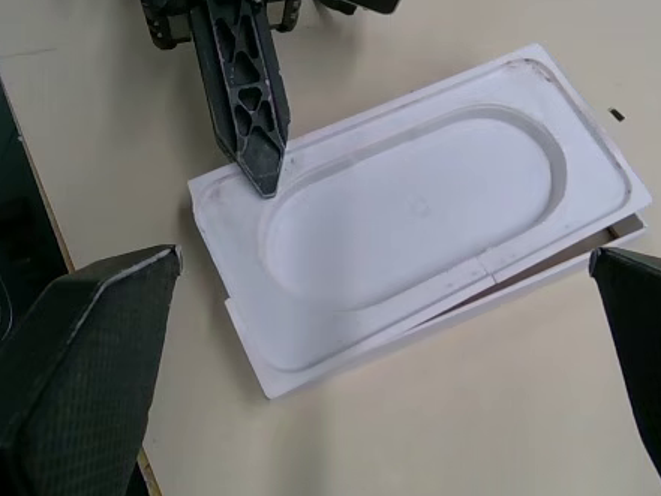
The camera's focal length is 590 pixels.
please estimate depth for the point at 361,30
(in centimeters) about 31.4 centimeters
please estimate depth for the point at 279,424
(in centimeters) about 21.9 centimeters
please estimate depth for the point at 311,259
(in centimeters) about 24.4 centimeters
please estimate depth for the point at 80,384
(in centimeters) about 6.5 centimeters
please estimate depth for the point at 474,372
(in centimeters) about 22.9 centimeters
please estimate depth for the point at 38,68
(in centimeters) about 28.9 centimeters
